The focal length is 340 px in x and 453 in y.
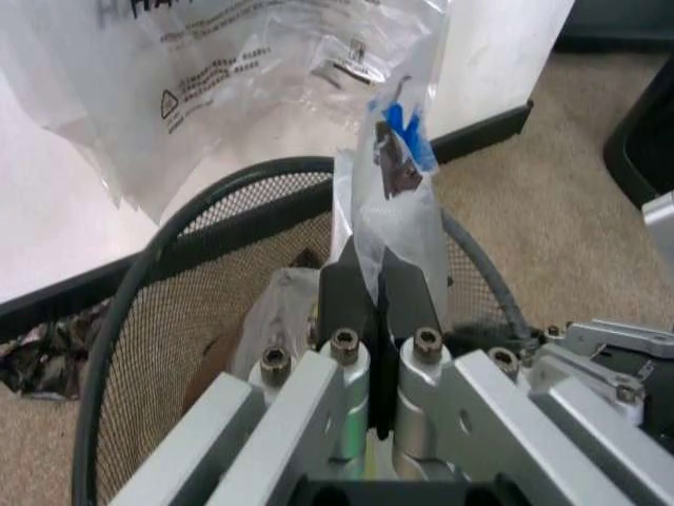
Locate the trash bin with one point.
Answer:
(157,264)

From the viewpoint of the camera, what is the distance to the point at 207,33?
26.3 centimetres

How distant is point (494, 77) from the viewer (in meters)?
0.547

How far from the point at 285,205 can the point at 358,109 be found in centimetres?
19.6

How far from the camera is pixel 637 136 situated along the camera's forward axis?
60.2 cm

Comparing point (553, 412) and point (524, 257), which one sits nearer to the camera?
point (553, 412)

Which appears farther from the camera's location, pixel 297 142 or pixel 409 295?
pixel 297 142

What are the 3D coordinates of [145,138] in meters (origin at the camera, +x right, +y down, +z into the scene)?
(-0.146, -0.068, 0.261)

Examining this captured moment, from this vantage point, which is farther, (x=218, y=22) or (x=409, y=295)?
(x=218, y=22)

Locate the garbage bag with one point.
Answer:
(395, 199)

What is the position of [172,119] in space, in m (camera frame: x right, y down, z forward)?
(-0.133, -0.083, 0.276)

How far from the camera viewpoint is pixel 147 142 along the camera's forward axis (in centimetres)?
26.4

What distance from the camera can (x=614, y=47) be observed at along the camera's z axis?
0.801 metres

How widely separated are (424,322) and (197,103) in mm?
262

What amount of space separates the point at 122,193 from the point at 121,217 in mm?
156

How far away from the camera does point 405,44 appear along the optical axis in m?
0.290

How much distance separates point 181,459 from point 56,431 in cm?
45.4

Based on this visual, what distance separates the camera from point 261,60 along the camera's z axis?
1.000 feet

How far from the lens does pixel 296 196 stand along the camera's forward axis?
50.1cm
